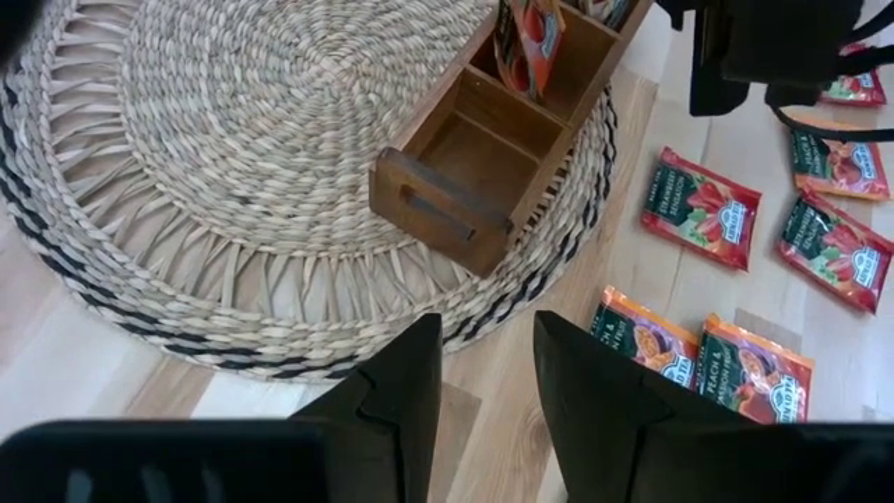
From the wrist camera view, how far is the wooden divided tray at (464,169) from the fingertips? 173 mm
